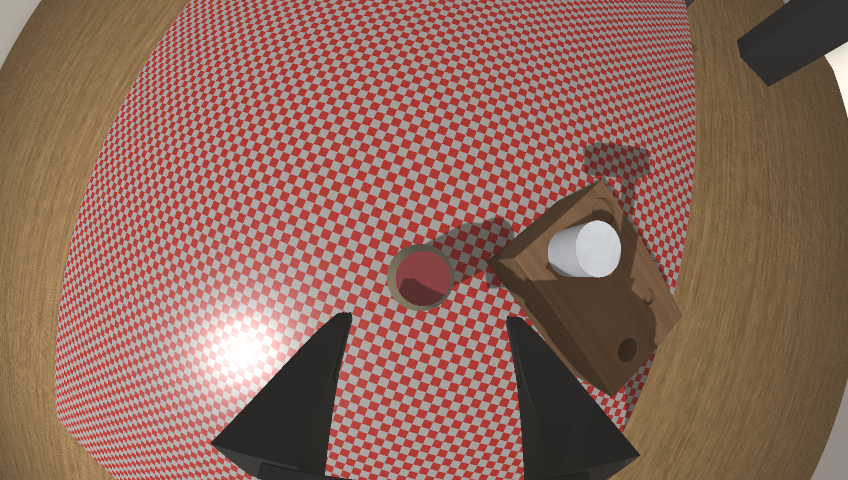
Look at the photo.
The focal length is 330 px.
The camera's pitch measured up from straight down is 6°.
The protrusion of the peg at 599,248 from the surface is 0.039m.
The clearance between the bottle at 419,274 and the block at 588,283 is 0.041m.
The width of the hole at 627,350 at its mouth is 0.019m.
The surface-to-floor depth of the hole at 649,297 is 0.005m.
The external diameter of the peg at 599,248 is 0.033m.
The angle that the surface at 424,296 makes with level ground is 0°.
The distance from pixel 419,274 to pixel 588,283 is 0.123m.
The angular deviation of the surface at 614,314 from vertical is 90°.
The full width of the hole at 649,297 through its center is 0.013m.
